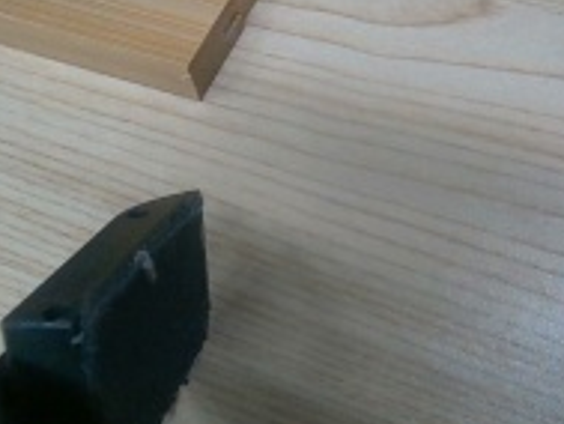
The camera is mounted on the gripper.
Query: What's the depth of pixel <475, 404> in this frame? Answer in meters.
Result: Maybe 0.095 meters.
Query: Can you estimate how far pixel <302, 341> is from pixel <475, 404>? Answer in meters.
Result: ~0.028 meters
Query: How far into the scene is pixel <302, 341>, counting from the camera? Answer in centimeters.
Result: The depth is 10.4 centimeters.
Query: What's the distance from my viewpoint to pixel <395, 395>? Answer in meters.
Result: The camera is 0.098 meters from pixel <395, 395>.
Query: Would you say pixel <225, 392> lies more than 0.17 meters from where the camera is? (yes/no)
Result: no
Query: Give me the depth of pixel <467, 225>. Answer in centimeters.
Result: Depth: 10.9 centimeters.
